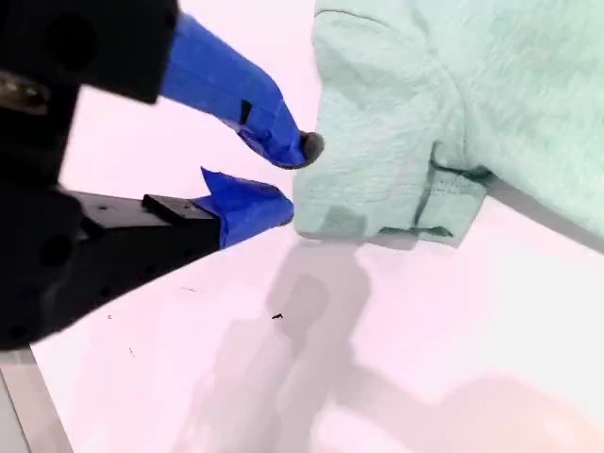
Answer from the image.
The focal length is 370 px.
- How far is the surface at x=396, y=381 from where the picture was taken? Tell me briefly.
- Its depth is about 9.8cm.
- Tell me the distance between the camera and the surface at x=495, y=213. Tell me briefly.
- About 8.9cm from the camera.
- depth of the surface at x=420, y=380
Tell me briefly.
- Looks like 9.4cm.
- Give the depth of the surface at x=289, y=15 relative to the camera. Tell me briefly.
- Somewhere near 14.0cm.
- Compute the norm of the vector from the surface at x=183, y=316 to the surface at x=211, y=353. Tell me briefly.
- It comes to 2.3cm.
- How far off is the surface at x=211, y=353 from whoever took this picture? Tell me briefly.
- That's 14.4cm.
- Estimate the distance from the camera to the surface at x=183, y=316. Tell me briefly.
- The camera is 15.6cm from the surface at x=183, y=316.
